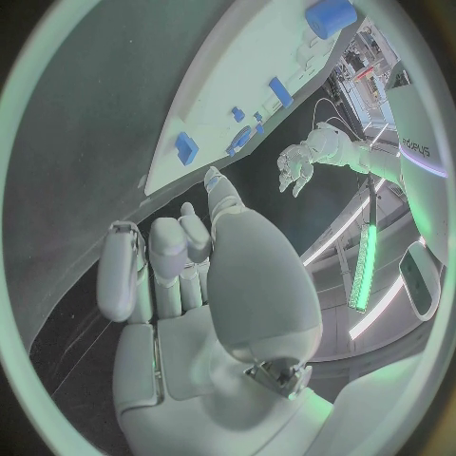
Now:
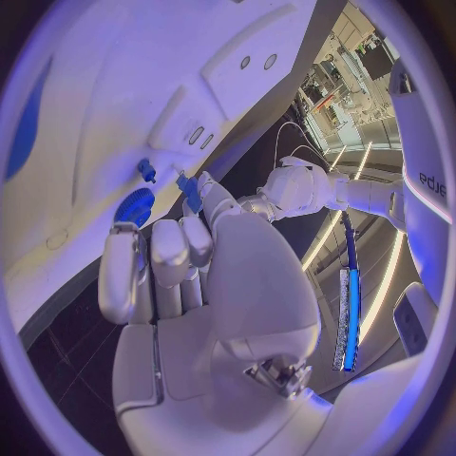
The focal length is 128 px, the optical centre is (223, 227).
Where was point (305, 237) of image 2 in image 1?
[337, 202]
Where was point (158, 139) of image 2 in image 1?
[266, 105]
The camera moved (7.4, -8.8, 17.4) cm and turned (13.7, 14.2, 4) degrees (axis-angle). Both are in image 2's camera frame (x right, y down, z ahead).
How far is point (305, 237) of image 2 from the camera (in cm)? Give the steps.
Match in image 1: (337, 202)
Lens distortion: too large to triangulate
Estimated depth ≈ 124.7 cm
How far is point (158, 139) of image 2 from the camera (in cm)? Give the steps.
Match in image 1: (266, 105)
Lens distortion: too large to triangulate
Estimated depth ≈ 9.3 cm
